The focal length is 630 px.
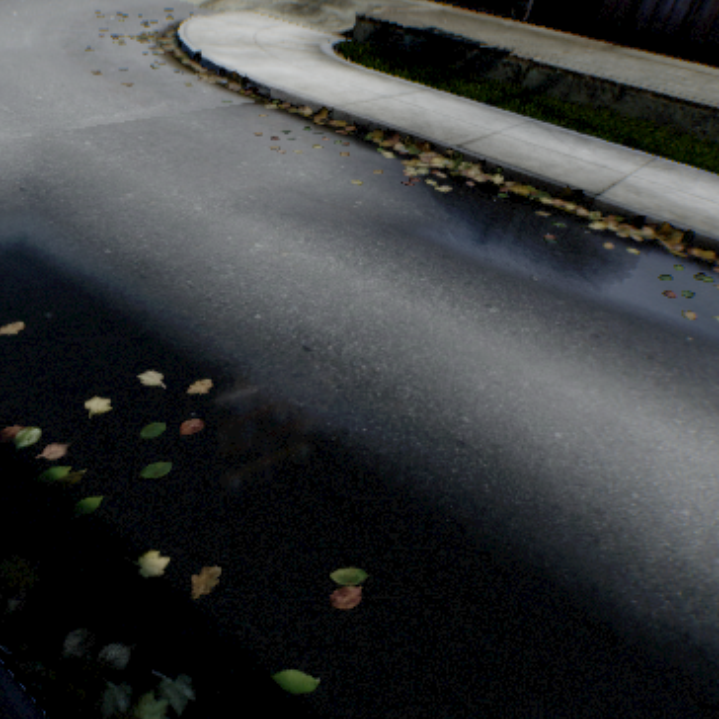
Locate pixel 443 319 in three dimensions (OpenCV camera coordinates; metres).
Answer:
(0.62, -0.31, 5.09)

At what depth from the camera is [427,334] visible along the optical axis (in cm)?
484

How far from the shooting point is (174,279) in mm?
4725

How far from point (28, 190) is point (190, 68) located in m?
5.99

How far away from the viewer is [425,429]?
3898 mm

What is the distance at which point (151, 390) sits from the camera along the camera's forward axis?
3.61m

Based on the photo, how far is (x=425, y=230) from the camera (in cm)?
655

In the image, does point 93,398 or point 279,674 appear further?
point 93,398

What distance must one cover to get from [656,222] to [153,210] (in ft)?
17.9

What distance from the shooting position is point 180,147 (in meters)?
7.20

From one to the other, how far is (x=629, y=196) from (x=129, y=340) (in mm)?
6459

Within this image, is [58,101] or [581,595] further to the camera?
[58,101]

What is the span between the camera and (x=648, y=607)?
3165mm

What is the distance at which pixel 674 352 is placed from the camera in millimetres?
5426

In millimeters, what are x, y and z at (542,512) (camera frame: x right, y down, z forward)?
(955, 830, 3534)

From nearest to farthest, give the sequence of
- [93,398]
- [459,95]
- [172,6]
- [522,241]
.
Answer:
[93,398]
[522,241]
[459,95]
[172,6]

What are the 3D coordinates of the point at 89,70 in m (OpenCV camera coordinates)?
(-4.09, -4.35, 9.25)

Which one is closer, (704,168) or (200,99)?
(200,99)

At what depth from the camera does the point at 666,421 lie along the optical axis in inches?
179

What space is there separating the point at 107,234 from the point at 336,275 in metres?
1.95

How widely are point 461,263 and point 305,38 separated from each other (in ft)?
31.9

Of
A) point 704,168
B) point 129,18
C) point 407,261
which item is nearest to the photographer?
point 407,261

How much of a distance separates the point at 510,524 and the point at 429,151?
6.32 metres
